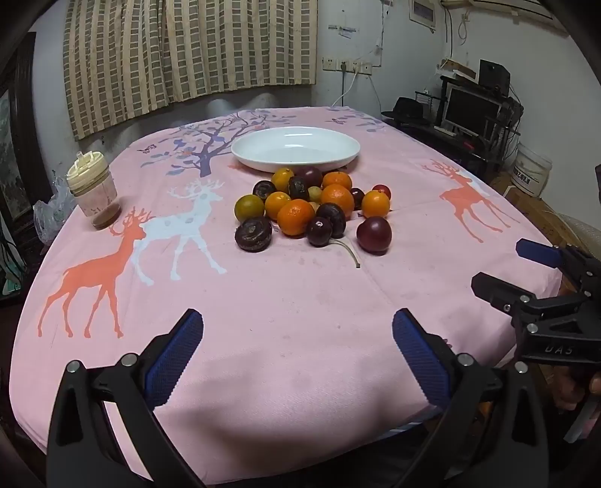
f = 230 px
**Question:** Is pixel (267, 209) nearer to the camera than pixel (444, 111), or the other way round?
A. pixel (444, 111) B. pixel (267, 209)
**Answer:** B.

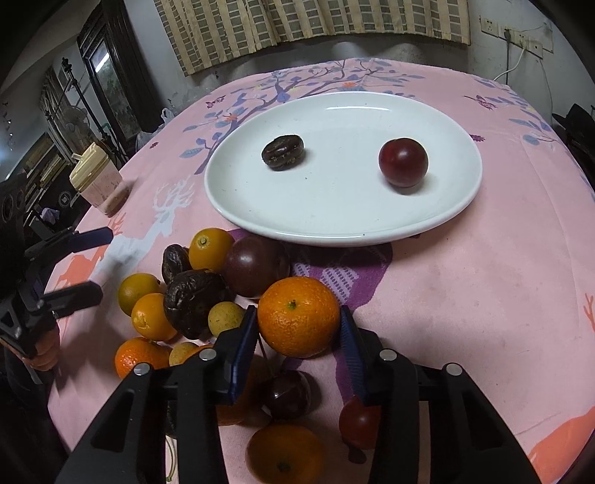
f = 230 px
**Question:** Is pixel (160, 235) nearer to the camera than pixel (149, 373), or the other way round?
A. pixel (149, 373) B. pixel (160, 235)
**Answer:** A.

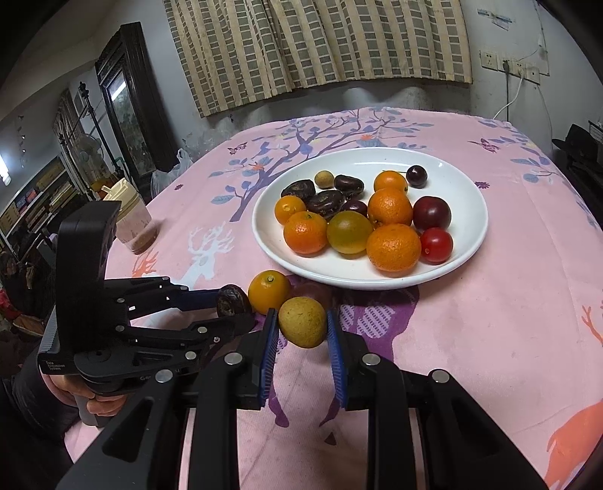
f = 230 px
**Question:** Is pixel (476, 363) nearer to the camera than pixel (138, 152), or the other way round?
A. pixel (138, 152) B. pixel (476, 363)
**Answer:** B.

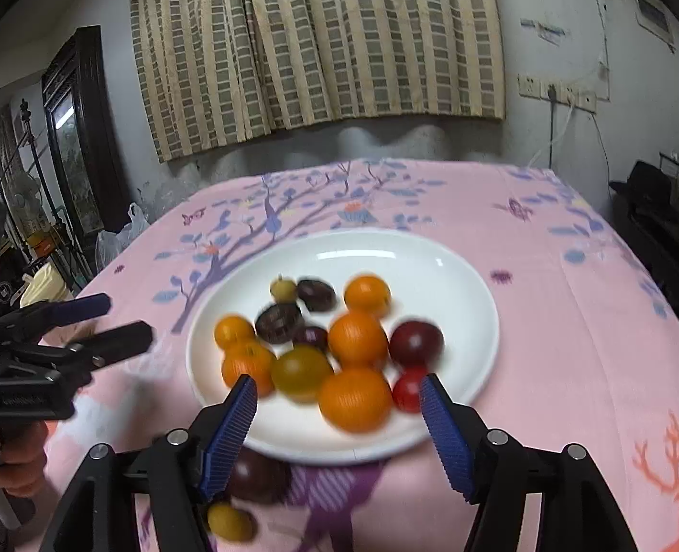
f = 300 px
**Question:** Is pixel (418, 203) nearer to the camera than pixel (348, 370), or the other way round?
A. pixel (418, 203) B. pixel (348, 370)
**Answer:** B.

